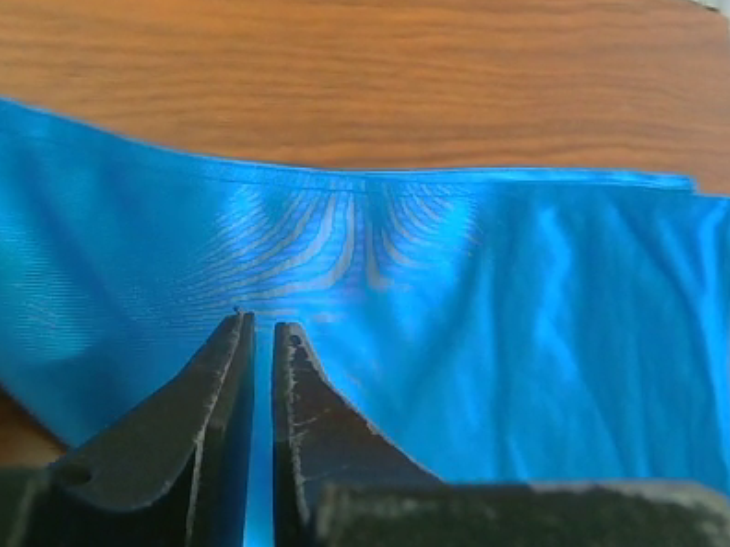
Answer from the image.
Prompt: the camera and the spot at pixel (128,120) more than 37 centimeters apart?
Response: no

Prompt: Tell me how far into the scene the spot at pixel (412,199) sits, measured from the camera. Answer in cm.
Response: approximately 24.3 centimeters

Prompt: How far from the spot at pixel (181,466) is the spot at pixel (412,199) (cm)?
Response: approximately 17.6 centimeters

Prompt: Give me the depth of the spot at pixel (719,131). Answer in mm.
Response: approximately 507 millimeters

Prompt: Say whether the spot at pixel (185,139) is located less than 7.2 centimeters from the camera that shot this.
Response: no

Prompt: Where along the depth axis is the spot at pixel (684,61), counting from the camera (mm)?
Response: approximately 465 millimeters

